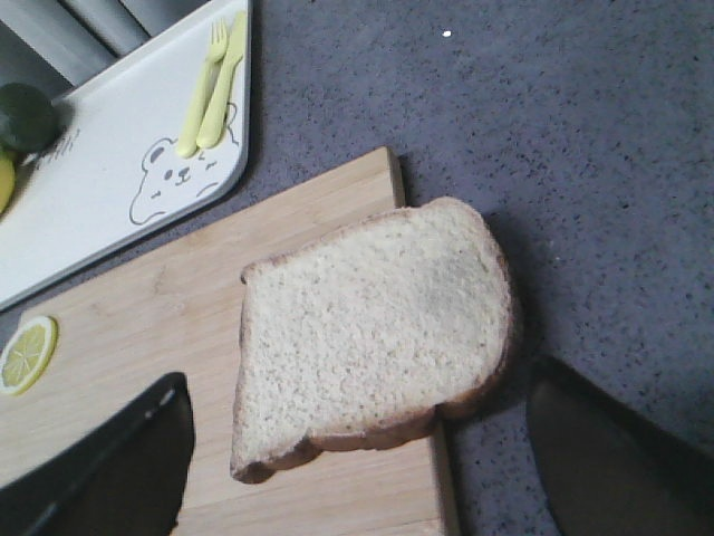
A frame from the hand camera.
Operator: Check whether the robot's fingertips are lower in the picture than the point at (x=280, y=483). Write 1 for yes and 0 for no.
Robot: 0.
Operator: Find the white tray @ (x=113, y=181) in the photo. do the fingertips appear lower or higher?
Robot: Lower.
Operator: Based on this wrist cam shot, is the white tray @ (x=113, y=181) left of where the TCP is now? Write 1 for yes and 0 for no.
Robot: 1
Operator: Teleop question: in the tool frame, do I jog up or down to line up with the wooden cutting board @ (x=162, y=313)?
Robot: Down.
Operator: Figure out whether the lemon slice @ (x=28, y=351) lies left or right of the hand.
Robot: Left.
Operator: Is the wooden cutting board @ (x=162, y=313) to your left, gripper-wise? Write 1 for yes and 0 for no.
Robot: 1
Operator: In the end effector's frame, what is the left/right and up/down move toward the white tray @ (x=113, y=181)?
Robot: Left by 22.1 cm, down by 4.1 cm.
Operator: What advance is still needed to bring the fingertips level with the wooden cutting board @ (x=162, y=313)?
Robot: 21.3 cm.
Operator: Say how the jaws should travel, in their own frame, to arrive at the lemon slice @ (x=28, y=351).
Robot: Left by 23.6 cm, down by 13.1 cm, forward by 24.5 cm.
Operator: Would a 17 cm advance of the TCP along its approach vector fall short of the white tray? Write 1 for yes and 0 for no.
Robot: 1
